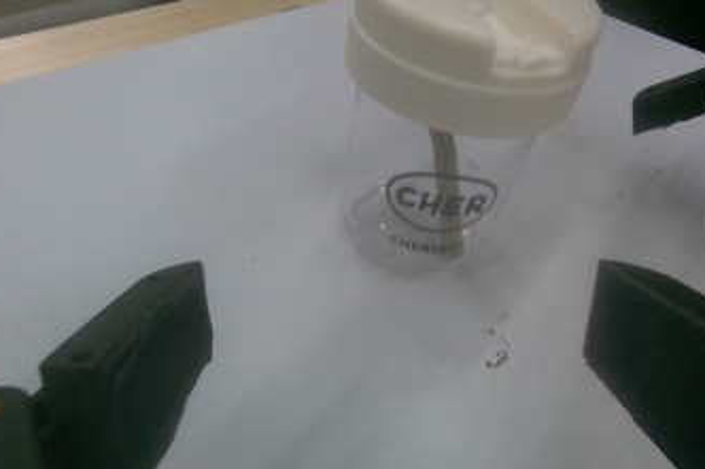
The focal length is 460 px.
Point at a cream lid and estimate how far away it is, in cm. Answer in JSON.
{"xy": [476, 51], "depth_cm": 12.6}
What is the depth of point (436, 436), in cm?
16.9
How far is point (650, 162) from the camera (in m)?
0.302
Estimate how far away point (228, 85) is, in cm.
30.3
